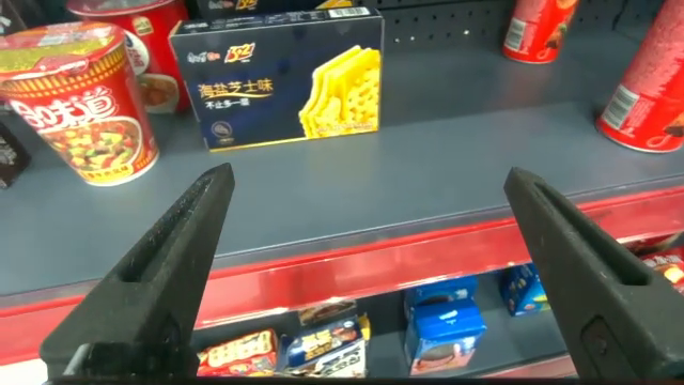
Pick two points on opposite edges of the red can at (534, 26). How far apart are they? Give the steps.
True size ≈ 6.3 cm
Opposite edges: (512, 19), (564, 36)
Size in pixels = sqrt((564 - 512)^2 + (36 - 19)^2) = 55 px
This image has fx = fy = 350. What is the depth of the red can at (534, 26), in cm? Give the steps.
Depth = focal length * true size / size in pixels = 350 * 6.3 / 55 = 40.1 cm
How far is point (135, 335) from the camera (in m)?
0.066
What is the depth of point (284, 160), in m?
0.310
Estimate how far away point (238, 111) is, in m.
0.295
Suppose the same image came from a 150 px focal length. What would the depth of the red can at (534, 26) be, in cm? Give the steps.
Depth = focal length * true size / size in pixels = 150 * 6.3 / 55 = 17.2 cm
